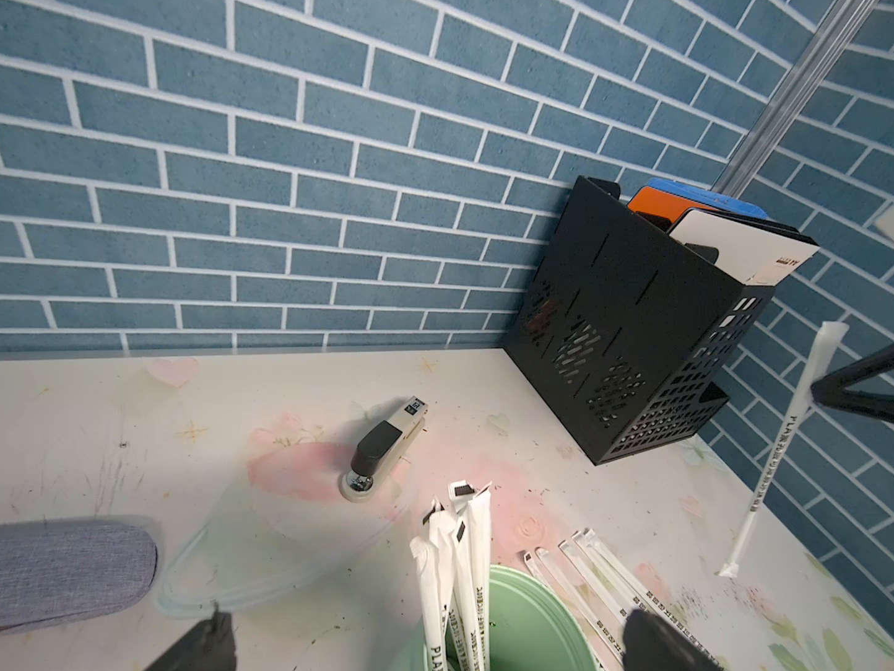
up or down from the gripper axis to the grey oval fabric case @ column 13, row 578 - Down
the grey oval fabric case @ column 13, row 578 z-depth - 28.7 centimeters
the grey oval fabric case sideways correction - Left by 28.6 centimeters
